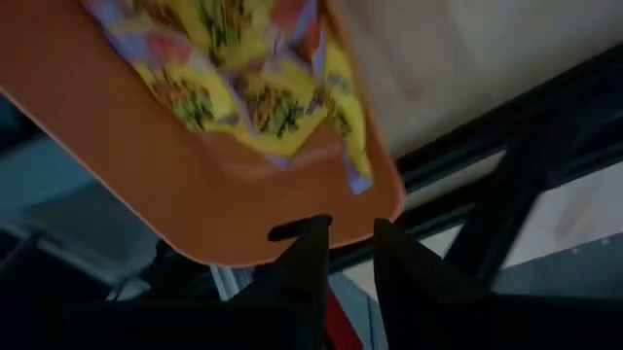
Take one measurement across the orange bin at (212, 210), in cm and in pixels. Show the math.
Physical span ~ 18.5 cm
Edge pixels: (7, 95), (402, 204)
Apparent span = sqrt((402 - 7)**2 + (204 - 95)**2) = 410 px
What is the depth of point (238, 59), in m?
0.179
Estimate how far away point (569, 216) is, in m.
0.262
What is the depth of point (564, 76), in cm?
19.1
